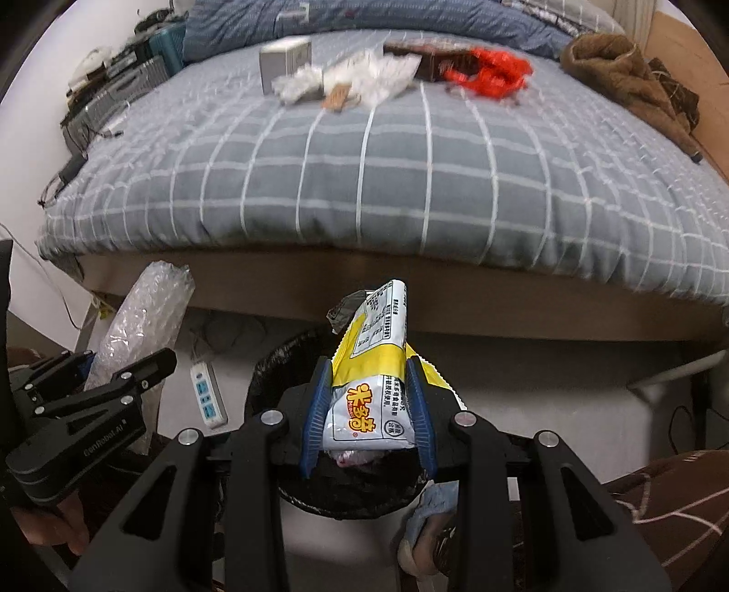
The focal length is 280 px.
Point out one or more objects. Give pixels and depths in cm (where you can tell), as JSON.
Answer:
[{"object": "bubble wrap", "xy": [146, 314], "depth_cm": 14.3}, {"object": "bed", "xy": [365, 182], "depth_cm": 19.3}, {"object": "bin", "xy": [274, 369], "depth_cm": 38.5}, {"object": "white box", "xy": [285, 59]}, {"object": "red bag", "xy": [490, 75], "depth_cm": 24.1}]

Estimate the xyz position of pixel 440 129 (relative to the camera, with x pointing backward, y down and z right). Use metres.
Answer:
(-0.194, -0.136, 0.057)

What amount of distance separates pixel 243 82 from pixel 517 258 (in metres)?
0.493

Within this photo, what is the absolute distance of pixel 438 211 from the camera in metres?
0.192

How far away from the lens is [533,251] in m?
0.198

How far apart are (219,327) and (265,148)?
629 millimetres

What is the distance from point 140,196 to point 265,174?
17.5 centimetres

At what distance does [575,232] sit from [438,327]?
23.3 centimetres

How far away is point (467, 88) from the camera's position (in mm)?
240

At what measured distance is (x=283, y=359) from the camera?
0.392m

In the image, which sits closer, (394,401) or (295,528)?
(394,401)

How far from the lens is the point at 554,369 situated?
591mm

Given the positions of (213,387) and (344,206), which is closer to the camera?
(344,206)

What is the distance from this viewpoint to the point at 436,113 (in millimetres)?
208

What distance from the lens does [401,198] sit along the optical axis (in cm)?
19.3

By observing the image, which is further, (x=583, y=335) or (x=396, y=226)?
(x=583, y=335)

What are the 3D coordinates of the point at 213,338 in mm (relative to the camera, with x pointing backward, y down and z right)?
(-684, 115, -436)

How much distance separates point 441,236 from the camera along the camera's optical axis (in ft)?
0.655
